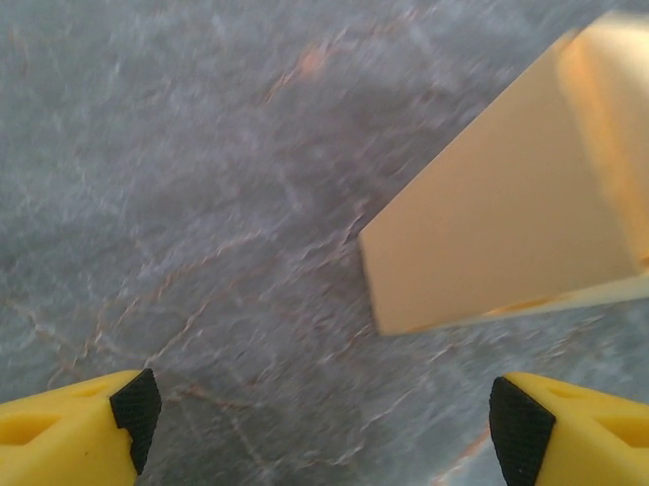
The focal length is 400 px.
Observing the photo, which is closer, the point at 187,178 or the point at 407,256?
the point at 407,256

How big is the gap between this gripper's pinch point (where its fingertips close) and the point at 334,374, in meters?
0.046

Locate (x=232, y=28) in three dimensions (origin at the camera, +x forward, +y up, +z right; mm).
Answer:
(176, 96, -39)

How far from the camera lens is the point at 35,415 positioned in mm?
70

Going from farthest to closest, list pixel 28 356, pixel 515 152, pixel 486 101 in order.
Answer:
pixel 486 101 > pixel 28 356 > pixel 515 152

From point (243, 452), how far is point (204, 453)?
0.039 ft

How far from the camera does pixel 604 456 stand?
5.8cm

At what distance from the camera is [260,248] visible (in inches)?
5.76

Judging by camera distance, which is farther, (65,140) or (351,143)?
(351,143)

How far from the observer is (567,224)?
65 millimetres

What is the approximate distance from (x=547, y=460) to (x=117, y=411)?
3.18 inches

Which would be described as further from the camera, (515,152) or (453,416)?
(453,416)

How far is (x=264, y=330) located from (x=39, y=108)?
115 millimetres

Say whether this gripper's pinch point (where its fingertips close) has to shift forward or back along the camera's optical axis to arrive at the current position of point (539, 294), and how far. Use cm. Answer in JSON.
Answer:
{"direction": "back", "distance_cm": 2.2}

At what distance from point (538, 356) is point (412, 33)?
16.3 centimetres

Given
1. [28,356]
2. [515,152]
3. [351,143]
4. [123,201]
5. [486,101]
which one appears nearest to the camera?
[515,152]

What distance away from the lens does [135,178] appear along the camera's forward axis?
0.472 ft

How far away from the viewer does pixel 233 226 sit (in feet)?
0.481

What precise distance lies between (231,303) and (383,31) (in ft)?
0.500

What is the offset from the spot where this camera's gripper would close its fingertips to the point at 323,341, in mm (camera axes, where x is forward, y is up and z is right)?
(47, 0, 0)

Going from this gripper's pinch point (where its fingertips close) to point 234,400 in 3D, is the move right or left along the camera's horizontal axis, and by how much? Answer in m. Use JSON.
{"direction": "left", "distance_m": 0.029}

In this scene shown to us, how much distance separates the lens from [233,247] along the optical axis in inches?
5.67

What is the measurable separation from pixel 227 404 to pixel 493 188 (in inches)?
3.99

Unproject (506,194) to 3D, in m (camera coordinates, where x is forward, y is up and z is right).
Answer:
(0.077, 0.010, 0.036)

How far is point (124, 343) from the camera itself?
126mm

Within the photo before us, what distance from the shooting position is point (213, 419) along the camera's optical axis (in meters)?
0.125

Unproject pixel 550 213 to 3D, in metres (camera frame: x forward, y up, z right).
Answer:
(0.068, 0.005, 0.040)
